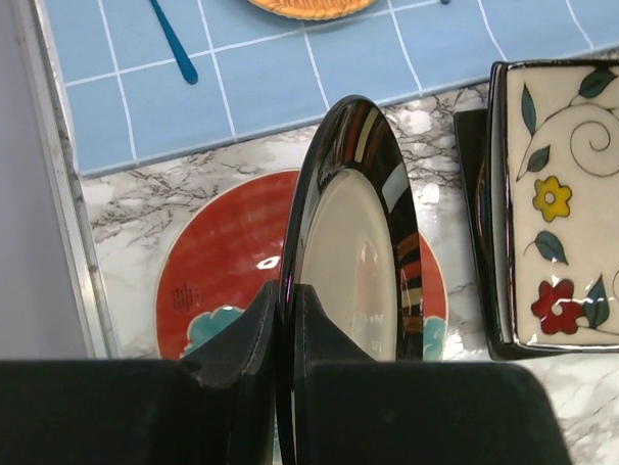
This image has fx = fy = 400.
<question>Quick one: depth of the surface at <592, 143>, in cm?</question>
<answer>Around 30.4cm.</answer>
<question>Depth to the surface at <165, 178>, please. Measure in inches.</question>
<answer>Depth: 13.2in.</answer>
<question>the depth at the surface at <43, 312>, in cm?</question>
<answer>Depth: 30.5cm.</answer>
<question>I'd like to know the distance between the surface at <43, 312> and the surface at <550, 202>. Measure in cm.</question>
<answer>My estimate is 39.5cm.</answer>
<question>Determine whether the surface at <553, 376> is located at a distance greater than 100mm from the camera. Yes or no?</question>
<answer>yes</answer>
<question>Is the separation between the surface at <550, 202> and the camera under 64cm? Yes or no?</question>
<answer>yes</answer>
